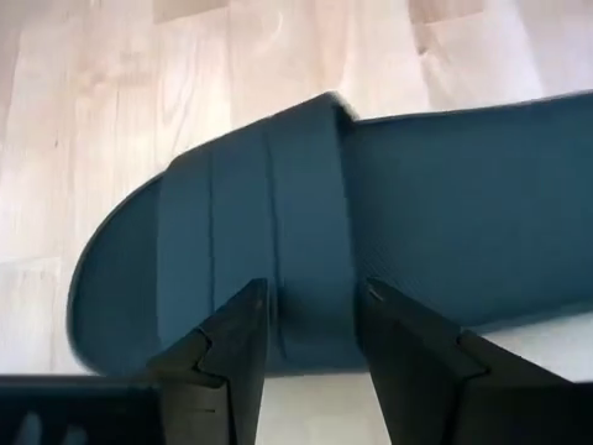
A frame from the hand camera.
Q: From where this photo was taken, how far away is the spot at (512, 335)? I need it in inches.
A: 6.3 in
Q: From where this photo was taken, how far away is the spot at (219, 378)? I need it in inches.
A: 2.4 in
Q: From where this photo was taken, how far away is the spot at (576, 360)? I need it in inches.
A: 6.1 in
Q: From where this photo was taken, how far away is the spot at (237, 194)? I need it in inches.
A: 5.2 in
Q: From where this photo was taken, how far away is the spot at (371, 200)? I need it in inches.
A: 5.9 in
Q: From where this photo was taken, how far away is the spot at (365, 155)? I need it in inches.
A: 6.1 in
